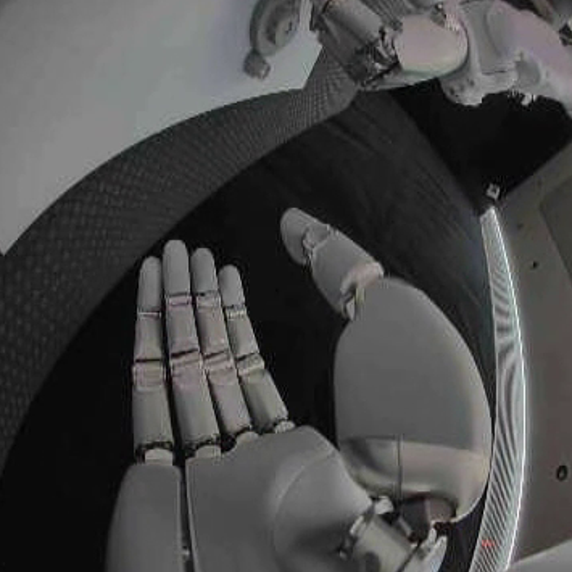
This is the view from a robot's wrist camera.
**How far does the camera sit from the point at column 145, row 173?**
Its depth is about 16.3 cm.

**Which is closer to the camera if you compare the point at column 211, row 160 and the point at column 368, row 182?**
Should be the point at column 211, row 160.

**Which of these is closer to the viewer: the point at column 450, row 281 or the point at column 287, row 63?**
The point at column 287, row 63 is nearer.

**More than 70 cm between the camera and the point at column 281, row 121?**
nope

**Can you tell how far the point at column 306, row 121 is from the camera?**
I'd estimate 43.7 cm.

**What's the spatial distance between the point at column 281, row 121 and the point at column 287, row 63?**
Best guess: 11.7 cm.

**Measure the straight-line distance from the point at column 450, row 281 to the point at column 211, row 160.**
Straight line: 149.8 cm.

